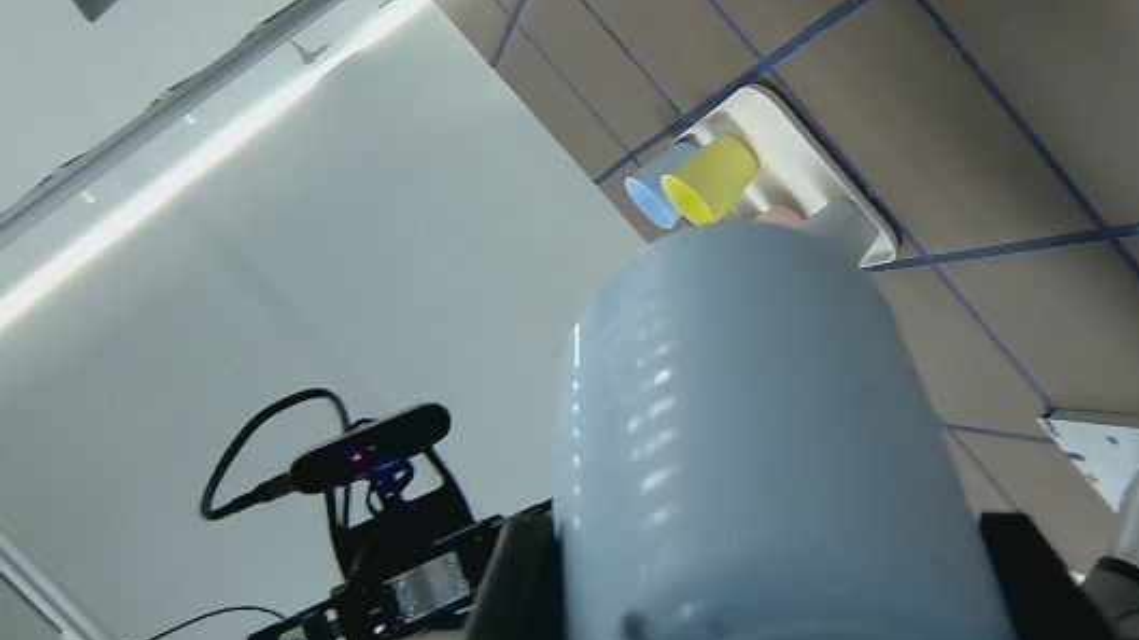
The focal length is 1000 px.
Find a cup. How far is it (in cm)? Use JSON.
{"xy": [711, 179], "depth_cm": 103.6}
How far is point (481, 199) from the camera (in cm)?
275.4
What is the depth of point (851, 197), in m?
0.954
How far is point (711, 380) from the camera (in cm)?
13.7
